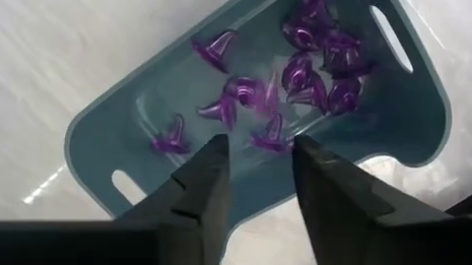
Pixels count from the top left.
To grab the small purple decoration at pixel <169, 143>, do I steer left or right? left
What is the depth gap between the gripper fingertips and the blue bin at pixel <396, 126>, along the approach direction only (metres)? approximately 0.046 m
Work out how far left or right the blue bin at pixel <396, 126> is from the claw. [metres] right by 0.064 m
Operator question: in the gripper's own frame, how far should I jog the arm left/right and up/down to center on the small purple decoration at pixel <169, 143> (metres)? left by 0.053 m, down by 0.043 m
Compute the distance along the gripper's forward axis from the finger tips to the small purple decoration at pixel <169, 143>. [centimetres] approximately 8.6 cm
